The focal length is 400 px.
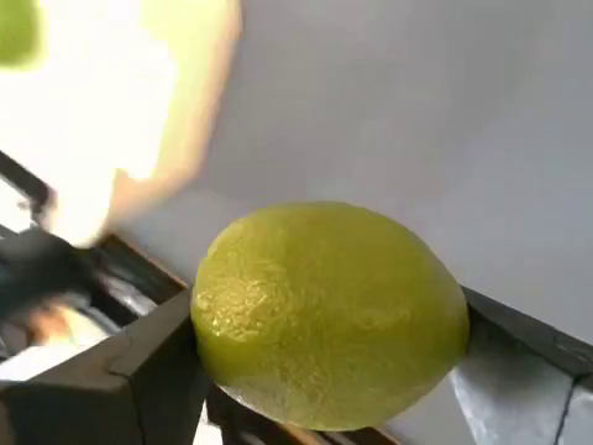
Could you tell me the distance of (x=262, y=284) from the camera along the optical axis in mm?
73

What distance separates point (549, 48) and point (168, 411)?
7.06 inches

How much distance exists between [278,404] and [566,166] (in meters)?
0.159

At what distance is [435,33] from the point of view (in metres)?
0.168

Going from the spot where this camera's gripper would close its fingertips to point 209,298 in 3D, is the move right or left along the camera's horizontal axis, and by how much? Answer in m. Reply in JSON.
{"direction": "left", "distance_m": 0.025}

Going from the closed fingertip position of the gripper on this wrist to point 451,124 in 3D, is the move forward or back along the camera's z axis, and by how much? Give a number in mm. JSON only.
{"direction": "forward", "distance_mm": 68}

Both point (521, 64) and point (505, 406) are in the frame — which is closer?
point (505, 406)

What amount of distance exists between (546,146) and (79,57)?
253mm

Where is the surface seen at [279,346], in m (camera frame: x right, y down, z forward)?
(-0.003, 0.022, 0.071)

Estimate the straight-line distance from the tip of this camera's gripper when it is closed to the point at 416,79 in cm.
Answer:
11.6

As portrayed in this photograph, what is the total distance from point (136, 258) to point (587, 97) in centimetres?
26.6

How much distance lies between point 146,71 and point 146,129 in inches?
1.30

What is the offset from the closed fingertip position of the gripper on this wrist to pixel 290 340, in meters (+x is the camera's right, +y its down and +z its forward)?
(-0.009, 0.001, -0.039)

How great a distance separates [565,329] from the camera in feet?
0.624

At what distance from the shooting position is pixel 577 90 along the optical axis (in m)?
0.157

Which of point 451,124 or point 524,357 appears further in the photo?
point 451,124

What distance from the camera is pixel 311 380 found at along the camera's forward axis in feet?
0.237

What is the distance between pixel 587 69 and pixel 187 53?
181 mm

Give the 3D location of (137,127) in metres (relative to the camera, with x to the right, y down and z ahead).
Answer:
(-0.096, -0.057, 0.239)

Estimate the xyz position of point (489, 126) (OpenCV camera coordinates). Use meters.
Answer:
(0.083, -0.041, 0.173)

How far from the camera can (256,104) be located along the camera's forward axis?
0.686ft

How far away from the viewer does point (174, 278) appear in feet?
0.896

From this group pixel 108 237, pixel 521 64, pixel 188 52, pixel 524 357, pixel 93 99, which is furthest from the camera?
pixel 108 237

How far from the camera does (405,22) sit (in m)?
0.171

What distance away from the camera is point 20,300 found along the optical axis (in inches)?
10.17

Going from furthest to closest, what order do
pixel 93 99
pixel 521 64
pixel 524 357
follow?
pixel 93 99
pixel 521 64
pixel 524 357

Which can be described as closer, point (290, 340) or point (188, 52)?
point (290, 340)
